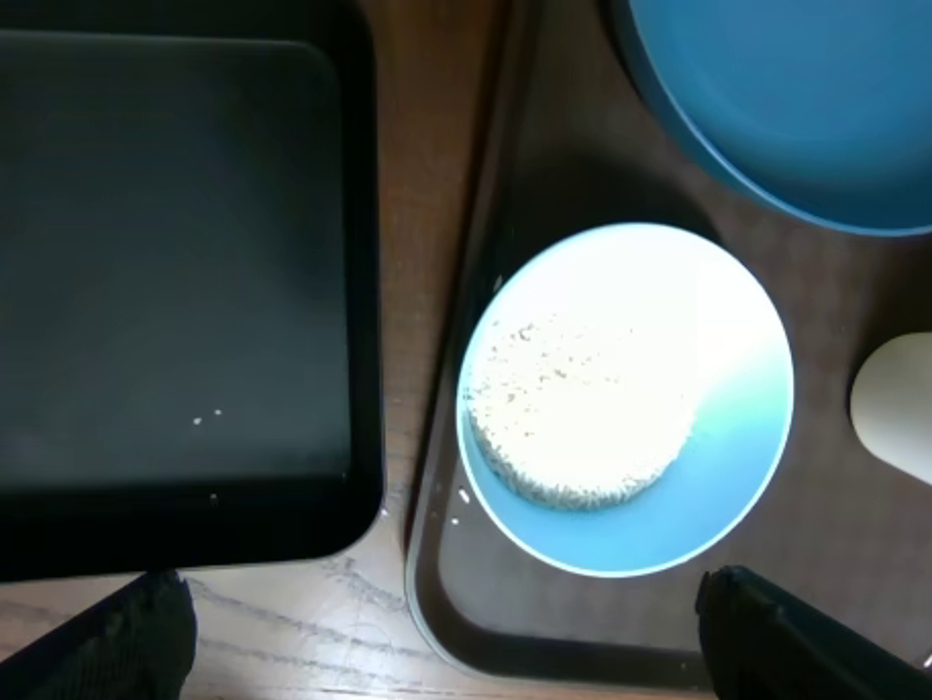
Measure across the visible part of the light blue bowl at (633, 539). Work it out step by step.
Real size ~ 12.2 cm
Edges: (625, 225), (625, 574)
Size in pixels = 574 - 225 = 349 px
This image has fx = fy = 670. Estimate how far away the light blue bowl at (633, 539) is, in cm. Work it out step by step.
Depth = focal length * real size / size in pixels = 670 * 12.2 / 349 = 23.4 cm
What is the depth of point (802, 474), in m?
0.292
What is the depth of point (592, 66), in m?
0.254
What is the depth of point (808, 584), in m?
0.300
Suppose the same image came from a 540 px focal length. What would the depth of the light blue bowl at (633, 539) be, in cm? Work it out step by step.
Depth = focal length * real size / size in pixels = 540 * 12.2 / 349 = 18.9 cm
